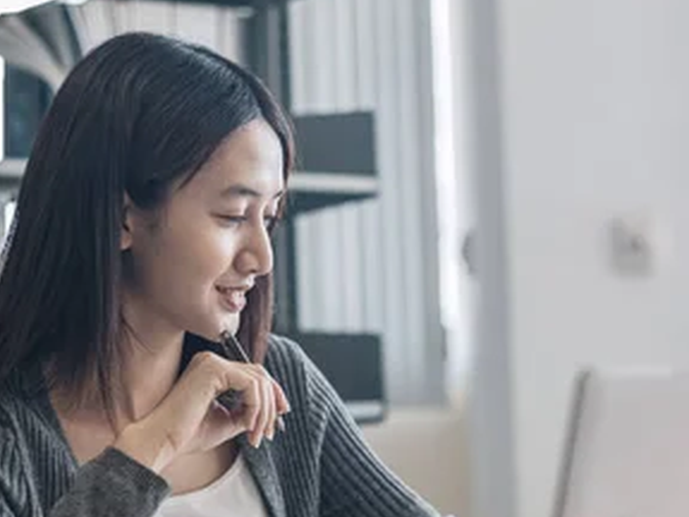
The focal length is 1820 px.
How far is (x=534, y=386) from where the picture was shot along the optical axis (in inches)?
122

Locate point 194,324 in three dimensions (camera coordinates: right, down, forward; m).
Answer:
(-0.13, 0.06, 1.55)

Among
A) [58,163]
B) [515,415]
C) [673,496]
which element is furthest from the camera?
[515,415]

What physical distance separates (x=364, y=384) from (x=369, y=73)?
2.83 ft

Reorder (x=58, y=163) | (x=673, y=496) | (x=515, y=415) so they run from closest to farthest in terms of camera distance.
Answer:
(x=673, y=496), (x=58, y=163), (x=515, y=415)

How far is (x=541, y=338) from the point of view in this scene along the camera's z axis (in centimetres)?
308

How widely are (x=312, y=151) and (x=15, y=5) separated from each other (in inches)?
18.3

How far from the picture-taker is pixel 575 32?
3148mm

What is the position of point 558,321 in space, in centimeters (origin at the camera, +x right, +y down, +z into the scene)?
(37, 11, 310)

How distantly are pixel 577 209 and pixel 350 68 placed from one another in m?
0.50

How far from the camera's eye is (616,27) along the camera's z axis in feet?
10.4

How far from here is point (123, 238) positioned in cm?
153

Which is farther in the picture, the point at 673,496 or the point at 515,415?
the point at 515,415

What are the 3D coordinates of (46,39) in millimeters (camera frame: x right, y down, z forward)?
(-409, -301, 2542)

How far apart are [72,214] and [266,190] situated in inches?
6.6

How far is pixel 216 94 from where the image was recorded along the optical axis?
1.55 m

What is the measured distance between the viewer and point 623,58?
10.4 feet

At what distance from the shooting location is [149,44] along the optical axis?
1545 mm

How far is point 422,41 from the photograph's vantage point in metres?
3.39

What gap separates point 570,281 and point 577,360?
0.45ft

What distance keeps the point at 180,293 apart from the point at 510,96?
1635 mm

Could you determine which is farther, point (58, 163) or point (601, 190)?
point (601, 190)

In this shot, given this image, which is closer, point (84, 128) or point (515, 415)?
point (84, 128)
